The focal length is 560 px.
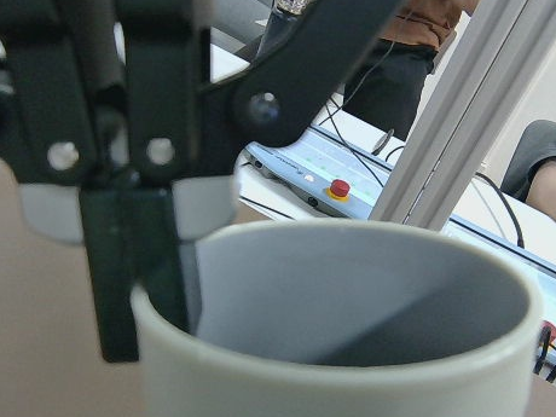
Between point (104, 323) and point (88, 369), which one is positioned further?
point (88, 369)

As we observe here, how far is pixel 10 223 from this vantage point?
18.29 inches

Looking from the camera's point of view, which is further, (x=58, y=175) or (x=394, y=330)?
(x=394, y=330)

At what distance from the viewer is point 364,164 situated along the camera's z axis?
96.6cm

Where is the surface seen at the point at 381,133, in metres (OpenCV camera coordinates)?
(0.223, -0.162, 1.199)

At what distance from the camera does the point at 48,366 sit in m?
0.368

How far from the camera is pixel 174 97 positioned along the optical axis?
9.7 cm

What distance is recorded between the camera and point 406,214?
496mm

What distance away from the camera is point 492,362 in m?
0.083

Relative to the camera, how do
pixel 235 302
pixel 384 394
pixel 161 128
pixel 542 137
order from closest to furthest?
pixel 384 394 → pixel 161 128 → pixel 235 302 → pixel 542 137

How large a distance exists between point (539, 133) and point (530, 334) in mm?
1386

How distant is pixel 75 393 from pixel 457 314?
0.966 ft

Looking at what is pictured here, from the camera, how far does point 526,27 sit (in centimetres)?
40.1

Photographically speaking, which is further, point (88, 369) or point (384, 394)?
point (88, 369)

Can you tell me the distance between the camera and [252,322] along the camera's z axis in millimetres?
156

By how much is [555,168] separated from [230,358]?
1265 millimetres

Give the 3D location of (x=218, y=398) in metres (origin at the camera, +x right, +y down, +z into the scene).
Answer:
(-0.009, 0.028, 0.084)

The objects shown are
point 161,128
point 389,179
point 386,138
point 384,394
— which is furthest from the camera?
point 386,138

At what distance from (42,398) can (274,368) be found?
0.320m

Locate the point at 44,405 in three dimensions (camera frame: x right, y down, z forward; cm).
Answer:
(-14.2, 12.0, 34.5)

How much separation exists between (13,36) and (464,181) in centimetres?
42.1

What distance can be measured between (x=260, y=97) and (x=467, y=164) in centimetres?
39.3

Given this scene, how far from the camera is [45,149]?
3.95 inches
